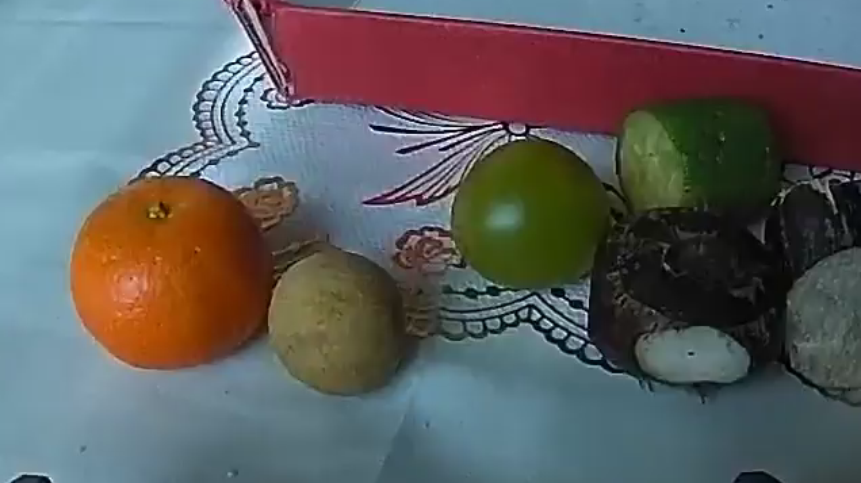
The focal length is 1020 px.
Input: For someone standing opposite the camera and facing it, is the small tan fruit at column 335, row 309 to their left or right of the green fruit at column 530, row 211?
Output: Right
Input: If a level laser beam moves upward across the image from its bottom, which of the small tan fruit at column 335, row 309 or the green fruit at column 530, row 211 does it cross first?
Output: The small tan fruit
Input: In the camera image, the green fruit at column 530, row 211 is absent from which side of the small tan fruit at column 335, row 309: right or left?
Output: Left
